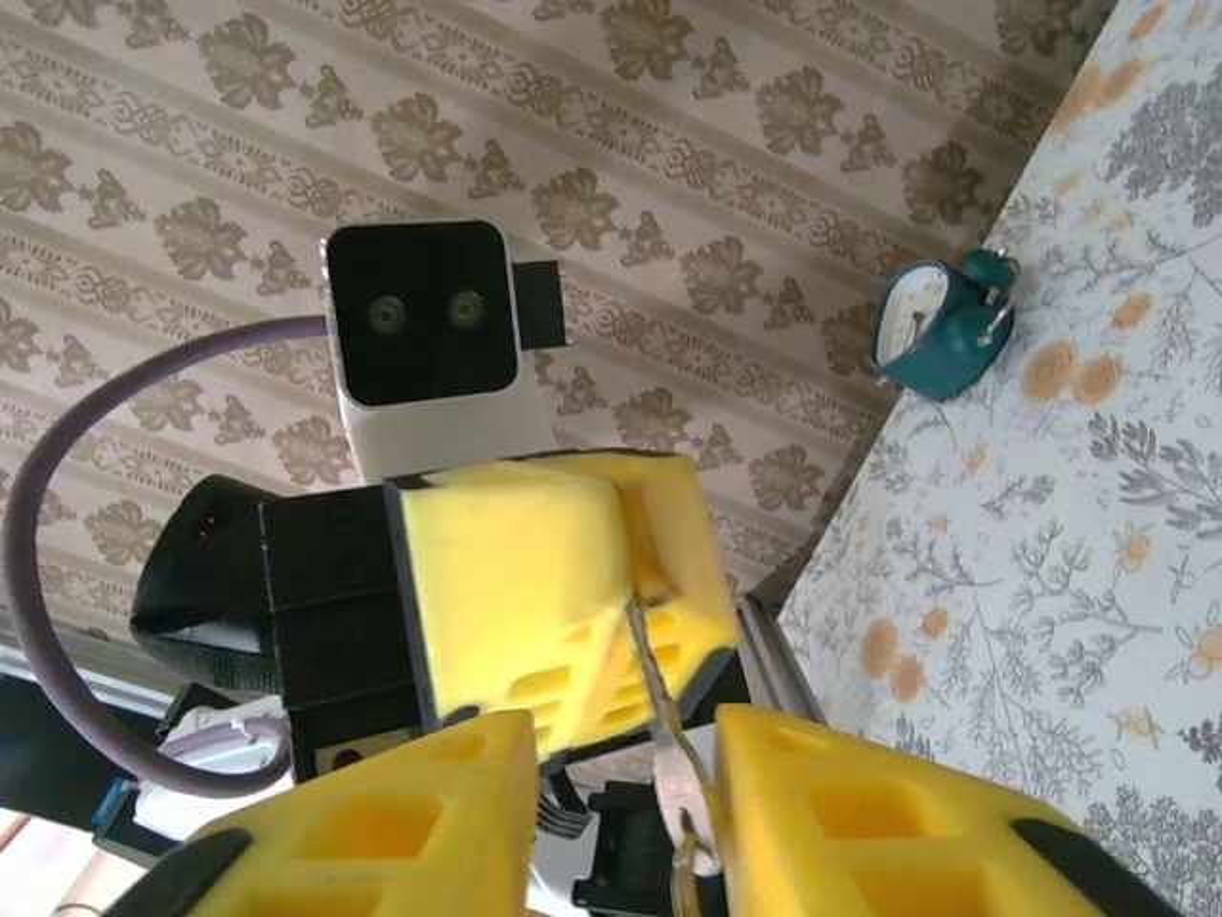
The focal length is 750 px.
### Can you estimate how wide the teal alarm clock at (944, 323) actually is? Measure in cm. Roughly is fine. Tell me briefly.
The true width of the teal alarm clock at (944, 323) is 10cm.

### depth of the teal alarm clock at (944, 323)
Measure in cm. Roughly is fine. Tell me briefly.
Measured from the camera, the teal alarm clock at (944, 323) is 47cm away.

